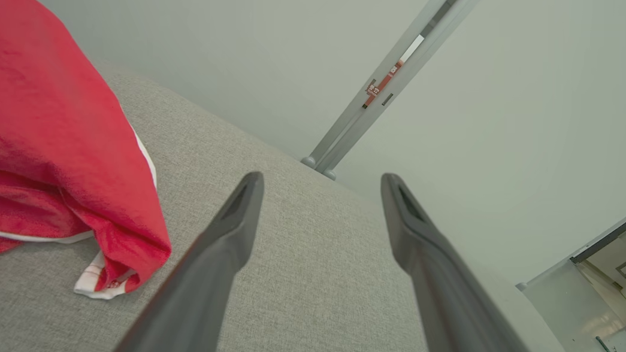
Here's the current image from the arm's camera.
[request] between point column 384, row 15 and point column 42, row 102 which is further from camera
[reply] point column 384, row 15
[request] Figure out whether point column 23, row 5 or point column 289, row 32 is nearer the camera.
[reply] point column 23, row 5
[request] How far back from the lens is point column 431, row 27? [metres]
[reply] 0.617
